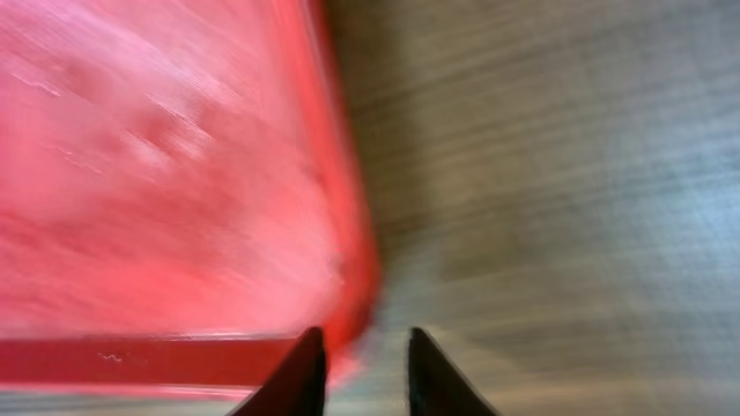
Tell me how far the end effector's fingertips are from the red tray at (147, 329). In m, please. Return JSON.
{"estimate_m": 0.096}
